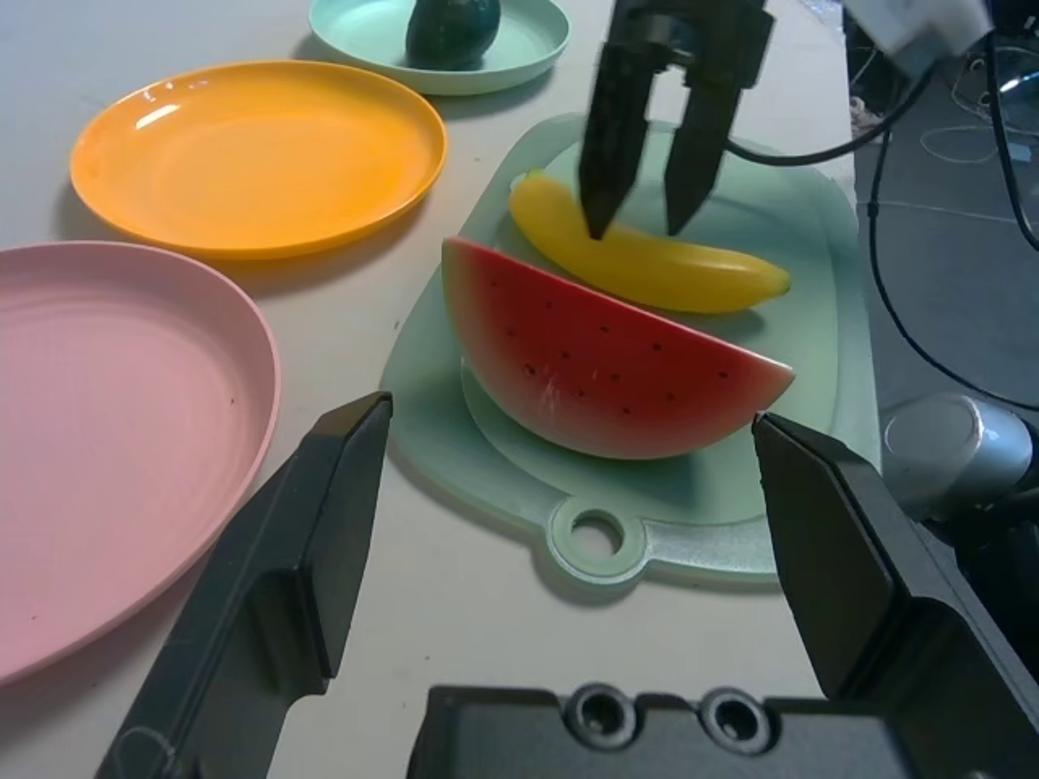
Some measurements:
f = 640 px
> Say which is more distant from the camera: the watermelon or the mint plate.
mint plate
> What's the physical length of the watermelon, in mm? A rough figure will do. Number only.
101
> If I'm looking through this camera, how far away is the banana, in mm? A rough figure will do. Number only.
275
> What's the distance from my viewpoint to the avocado, in mm? A rough figure will do. Number only.
417
